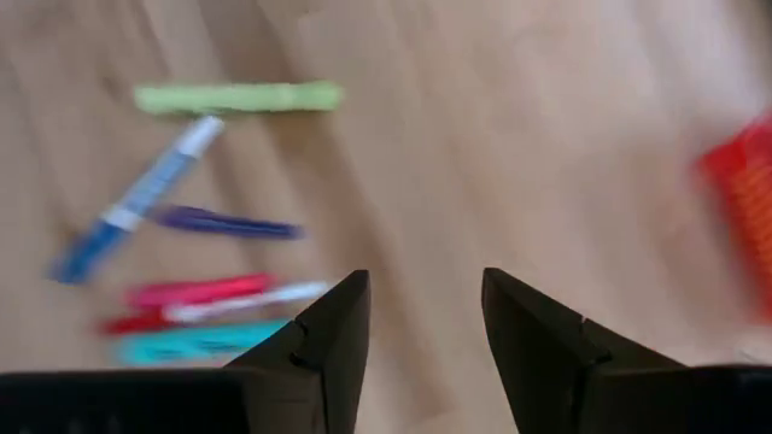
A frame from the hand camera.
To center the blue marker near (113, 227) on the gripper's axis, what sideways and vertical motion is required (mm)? left by 182 mm; down by 34 mm
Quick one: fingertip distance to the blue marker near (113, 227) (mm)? about 224 mm
